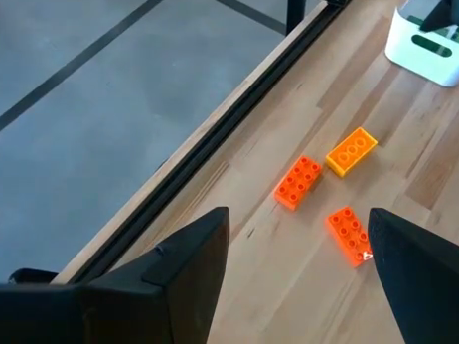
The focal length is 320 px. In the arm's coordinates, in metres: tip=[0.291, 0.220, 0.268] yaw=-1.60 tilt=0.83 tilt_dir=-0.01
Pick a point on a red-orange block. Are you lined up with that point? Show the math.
Red-orange block: pixel (347, 231)
Where the gripper would land, going straight down: (292, 300)
Error right in the picture ≈ 0.064 m
Error up in the picture ≈ 0.072 m
Picture right, in the arm's axes = (cos(yaw), sin(yaw)) = (cos(-1.60), sin(-1.60)) = (-0.029, -1.000)
Picture up, in the arm's axes = (-sin(yaw), cos(yaw)) = (1.000, -0.029)
Move = error right × picture right + error up × picture up = 0.064 × (-0.029, -1.000) + 0.072 × (1.000, -0.029) = (0.070, -0.066) m
Target = tip + move = (0.291, 0.220) + (0.070, -0.066) = (0.361, 0.154) m
Length of the move = √(0.070² + (-0.066)²) = 0.096 m
Lined up (within 0.02 m)? 0.096 ≥ 0.02, so no
